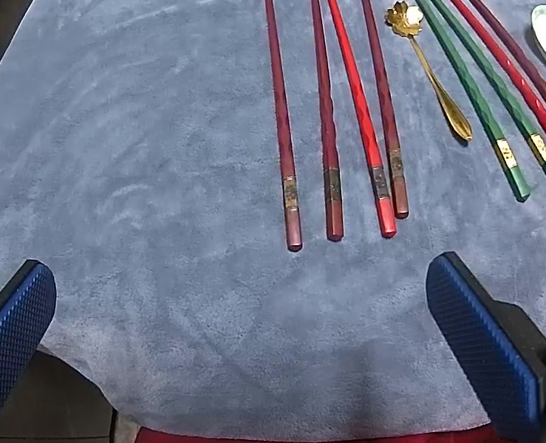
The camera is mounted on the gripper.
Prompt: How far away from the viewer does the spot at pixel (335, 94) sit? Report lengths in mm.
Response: approx. 271 mm

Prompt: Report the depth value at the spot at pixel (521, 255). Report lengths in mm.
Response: approx. 224 mm

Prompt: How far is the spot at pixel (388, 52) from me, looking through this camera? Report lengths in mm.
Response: approx. 284 mm

